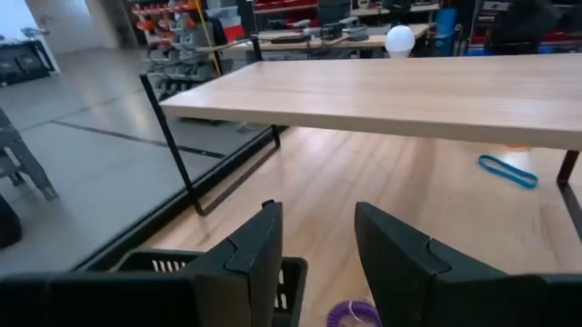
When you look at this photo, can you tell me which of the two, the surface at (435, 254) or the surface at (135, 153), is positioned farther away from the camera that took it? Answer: The surface at (135, 153).
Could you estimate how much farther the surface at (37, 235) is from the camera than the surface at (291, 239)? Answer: 142.6cm.
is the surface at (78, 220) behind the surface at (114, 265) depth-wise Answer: Yes.
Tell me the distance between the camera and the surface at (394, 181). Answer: 39.2cm.
